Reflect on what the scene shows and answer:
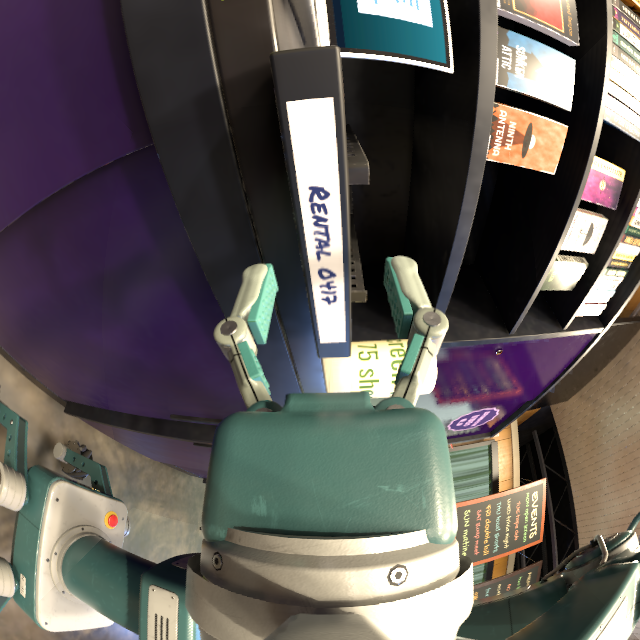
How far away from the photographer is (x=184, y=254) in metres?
0.216

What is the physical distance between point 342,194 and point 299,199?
18 millimetres

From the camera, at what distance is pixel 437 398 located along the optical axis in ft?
3.155

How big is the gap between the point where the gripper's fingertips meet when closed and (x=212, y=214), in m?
0.085

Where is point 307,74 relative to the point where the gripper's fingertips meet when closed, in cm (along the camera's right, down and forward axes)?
(-0.9, -7.0, -4.9)

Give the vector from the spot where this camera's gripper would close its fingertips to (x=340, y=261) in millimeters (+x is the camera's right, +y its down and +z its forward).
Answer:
(6, -13, 16)

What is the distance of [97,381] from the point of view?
440mm

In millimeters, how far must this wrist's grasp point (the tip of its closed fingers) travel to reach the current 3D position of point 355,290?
404

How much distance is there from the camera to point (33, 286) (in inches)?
9.26

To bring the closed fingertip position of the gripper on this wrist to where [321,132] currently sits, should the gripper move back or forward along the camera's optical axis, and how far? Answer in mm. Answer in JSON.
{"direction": "back", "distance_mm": 31}

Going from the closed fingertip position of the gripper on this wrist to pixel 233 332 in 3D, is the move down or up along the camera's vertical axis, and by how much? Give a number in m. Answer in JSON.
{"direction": "down", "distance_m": 0.020}

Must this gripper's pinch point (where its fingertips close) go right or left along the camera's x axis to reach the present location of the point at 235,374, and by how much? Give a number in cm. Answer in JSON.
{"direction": "left", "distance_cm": 3.2}

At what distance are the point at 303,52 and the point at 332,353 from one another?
0.583 ft

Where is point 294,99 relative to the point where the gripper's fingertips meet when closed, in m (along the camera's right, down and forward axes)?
(-0.013, -0.063, -0.041)

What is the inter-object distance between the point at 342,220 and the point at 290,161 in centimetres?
3.5

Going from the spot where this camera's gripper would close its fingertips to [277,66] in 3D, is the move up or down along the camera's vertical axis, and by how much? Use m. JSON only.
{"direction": "up", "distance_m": 0.072}

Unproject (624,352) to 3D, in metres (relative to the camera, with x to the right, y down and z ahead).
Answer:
(2.175, 0.232, 1.101)

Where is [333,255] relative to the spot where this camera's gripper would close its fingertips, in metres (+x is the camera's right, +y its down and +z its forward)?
(0.002, -0.015, 0.014)

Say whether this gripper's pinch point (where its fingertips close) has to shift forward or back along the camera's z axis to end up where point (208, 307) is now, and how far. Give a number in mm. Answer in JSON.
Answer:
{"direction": "forward", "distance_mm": 148}

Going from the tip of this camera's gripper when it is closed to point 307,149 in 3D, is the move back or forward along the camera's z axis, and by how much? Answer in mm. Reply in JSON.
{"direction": "back", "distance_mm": 26}
